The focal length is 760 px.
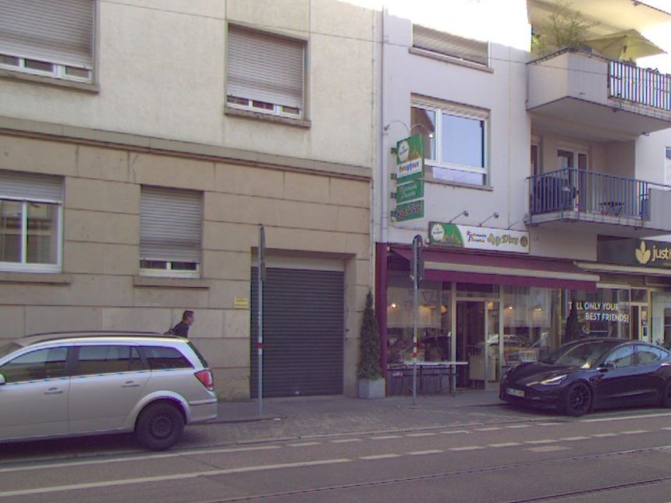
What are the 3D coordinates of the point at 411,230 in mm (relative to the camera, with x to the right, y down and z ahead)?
(1533, -380, 15181)

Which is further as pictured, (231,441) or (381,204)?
(381,204)

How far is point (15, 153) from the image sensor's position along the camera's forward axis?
1353 centimetres

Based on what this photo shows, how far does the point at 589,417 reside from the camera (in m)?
12.8

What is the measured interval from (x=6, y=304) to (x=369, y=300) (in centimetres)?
704

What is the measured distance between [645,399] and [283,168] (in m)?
9.02

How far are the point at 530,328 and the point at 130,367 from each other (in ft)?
42.7

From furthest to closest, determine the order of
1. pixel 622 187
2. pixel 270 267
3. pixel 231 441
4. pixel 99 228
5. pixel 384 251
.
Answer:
pixel 622 187
pixel 384 251
pixel 270 267
pixel 99 228
pixel 231 441

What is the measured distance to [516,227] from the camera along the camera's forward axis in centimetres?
1872

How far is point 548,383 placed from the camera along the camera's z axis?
1424cm

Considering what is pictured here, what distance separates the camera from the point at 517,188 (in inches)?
743

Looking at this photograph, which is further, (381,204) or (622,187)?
(622,187)

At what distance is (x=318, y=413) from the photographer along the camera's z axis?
13140 mm

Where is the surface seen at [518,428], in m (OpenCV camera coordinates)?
(2.82, 2.61, 11.42)

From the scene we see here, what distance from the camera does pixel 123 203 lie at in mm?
14265

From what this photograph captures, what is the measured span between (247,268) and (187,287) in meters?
1.41

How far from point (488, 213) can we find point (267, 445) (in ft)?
33.2

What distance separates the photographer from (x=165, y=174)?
14.7 metres

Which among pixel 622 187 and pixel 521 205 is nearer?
pixel 521 205

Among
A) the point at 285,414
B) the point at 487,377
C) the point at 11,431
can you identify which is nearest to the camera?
the point at 11,431

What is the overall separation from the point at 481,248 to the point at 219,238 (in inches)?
261

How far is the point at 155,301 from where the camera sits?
14.4m

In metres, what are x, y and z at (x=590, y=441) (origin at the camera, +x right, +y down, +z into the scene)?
(3.29, 2.35, 9.48)
